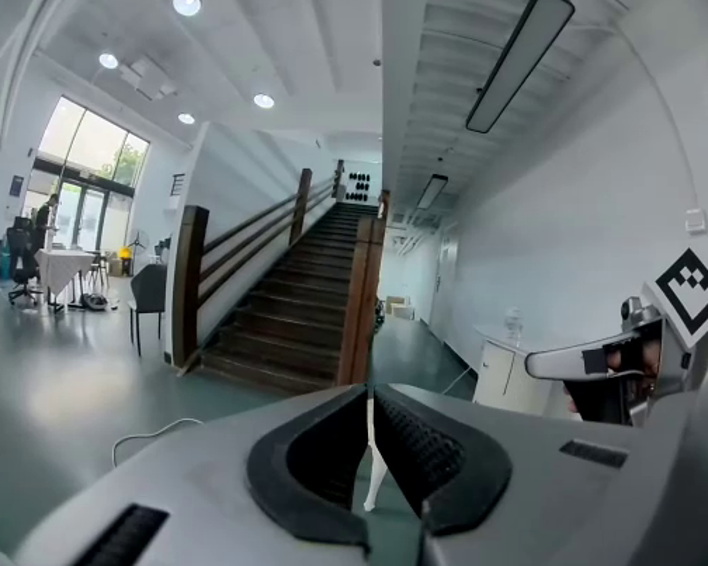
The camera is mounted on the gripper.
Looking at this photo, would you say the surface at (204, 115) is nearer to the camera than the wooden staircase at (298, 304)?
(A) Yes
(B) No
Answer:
(B)
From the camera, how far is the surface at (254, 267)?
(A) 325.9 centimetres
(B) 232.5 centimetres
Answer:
(B)
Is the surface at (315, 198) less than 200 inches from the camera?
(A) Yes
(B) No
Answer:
(A)
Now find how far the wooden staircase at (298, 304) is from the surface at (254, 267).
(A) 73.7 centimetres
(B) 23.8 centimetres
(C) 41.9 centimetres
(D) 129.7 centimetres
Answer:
(A)
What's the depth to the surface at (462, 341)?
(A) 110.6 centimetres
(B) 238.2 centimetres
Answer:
(B)
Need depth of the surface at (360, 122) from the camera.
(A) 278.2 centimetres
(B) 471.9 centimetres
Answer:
(B)
